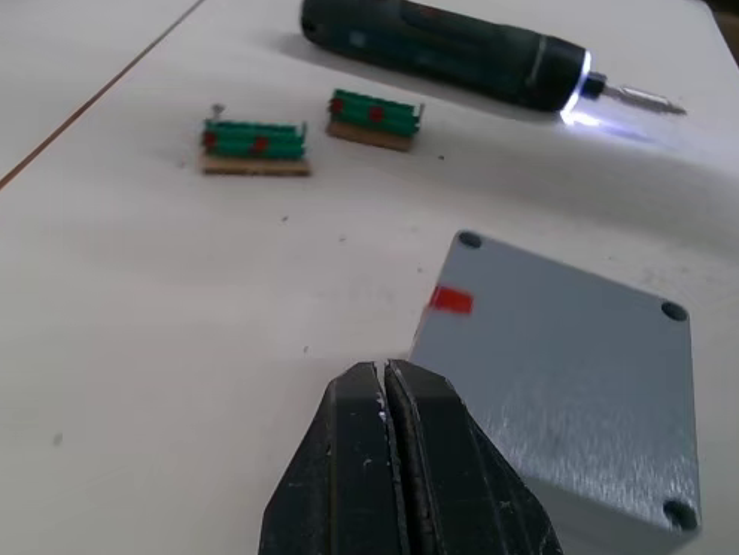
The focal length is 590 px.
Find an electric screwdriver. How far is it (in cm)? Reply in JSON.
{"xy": [528, 69], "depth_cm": 32.3}
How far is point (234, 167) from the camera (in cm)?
26.6
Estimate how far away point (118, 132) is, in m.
0.281
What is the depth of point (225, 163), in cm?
26.8
